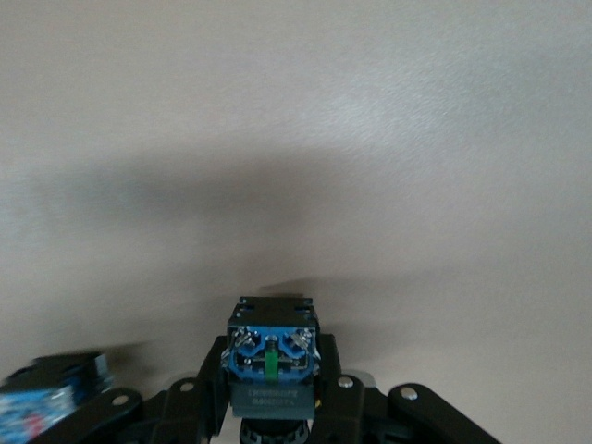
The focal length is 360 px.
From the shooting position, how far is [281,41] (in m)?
0.145

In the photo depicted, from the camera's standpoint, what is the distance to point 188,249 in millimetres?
161

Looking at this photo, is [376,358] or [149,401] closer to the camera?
[149,401]

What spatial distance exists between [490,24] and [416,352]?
0.480 ft

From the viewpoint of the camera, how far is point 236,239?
0.160m

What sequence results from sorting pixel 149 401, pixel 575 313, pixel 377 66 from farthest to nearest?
pixel 575 313
pixel 377 66
pixel 149 401

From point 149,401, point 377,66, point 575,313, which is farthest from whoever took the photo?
point 575,313

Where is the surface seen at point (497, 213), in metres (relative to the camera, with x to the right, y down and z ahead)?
(0.088, -0.005, 0.158)

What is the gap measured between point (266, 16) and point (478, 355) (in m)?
0.179

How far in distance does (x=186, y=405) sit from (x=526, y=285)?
6.01 inches

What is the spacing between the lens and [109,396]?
4.23 inches

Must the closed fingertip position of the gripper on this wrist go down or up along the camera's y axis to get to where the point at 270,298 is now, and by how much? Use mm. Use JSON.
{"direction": "up", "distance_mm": 27}

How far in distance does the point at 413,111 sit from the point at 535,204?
0.069m

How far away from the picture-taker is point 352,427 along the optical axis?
0.088 m

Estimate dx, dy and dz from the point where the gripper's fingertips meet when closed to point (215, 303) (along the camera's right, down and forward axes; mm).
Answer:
(-28, -22, 2)

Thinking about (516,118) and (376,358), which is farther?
(376,358)

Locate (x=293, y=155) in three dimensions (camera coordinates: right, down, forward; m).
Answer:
(-0.002, -0.029, 0.153)

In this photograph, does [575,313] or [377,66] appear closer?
[377,66]

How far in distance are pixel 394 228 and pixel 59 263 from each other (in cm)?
15.3

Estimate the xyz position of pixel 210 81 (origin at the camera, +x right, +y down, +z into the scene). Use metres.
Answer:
(-0.036, -0.059, 0.148)

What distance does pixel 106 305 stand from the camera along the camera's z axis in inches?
6.55

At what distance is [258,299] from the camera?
0.156 meters

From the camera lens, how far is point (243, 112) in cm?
15.0

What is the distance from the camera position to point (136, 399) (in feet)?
0.355

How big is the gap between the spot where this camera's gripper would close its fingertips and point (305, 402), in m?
0.034

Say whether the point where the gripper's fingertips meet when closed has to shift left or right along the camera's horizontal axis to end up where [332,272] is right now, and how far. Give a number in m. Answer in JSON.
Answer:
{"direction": "right", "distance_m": 0.026}

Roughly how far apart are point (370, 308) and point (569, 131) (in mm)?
115
